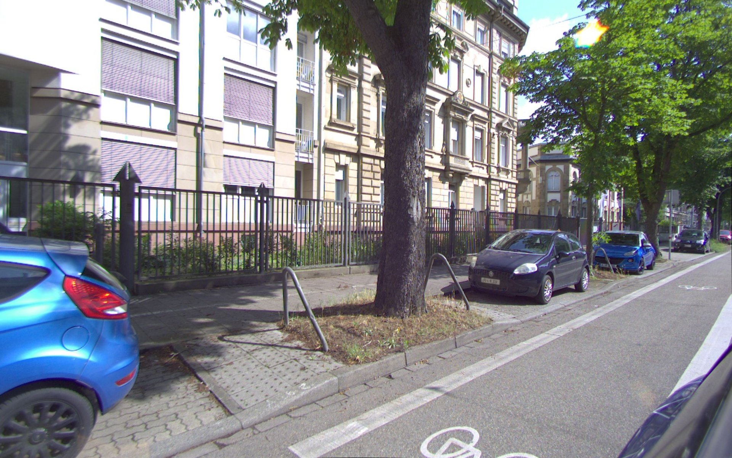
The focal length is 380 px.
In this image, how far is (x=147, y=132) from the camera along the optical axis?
485 inches

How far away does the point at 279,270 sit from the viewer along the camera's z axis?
1019cm

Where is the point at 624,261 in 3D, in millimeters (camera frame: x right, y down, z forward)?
(9011, 1200, 12966)

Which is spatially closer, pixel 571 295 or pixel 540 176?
pixel 571 295

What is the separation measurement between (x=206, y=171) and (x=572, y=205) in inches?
1422

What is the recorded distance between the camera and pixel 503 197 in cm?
2886

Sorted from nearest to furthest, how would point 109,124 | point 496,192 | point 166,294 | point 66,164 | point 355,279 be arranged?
point 166,294 → point 355,279 → point 66,164 → point 109,124 → point 496,192

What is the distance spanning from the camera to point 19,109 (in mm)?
12625

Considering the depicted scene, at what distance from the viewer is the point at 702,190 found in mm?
29059

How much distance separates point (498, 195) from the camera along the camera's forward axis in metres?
27.5

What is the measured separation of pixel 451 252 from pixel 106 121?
39.3 feet

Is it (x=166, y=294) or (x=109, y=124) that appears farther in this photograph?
(x=109, y=124)

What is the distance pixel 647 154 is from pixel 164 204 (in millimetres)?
24514

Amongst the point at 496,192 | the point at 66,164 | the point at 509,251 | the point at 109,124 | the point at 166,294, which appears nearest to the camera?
the point at 166,294

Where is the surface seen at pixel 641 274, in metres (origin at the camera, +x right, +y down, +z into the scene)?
(9.34, 1.60, 12.60)

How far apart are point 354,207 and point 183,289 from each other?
4935 millimetres

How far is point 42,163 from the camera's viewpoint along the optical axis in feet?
35.4

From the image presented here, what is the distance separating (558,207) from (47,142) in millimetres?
40094

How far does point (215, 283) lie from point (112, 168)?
21.9 ft

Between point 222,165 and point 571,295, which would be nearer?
point 571,295

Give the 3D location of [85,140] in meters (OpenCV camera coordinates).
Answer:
(-8.16, -2.40, 11.22)

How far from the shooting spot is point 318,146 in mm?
17006

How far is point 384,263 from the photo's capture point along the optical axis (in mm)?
5665
